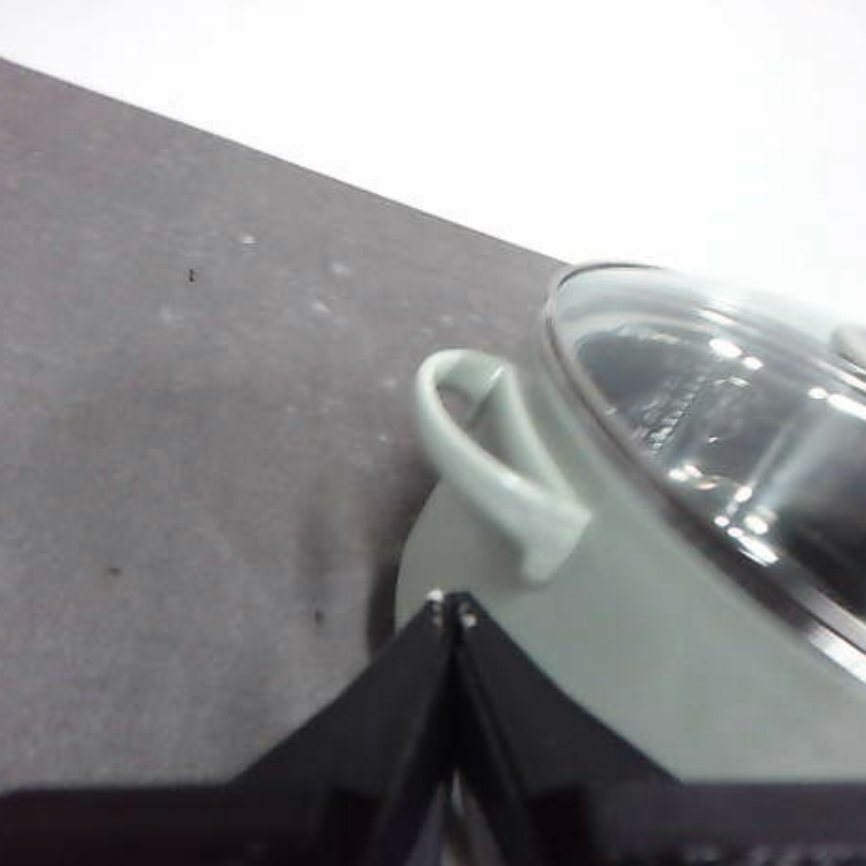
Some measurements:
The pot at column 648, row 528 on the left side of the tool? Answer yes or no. no
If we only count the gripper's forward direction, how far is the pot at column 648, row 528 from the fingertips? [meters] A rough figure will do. approximately 0.06 m
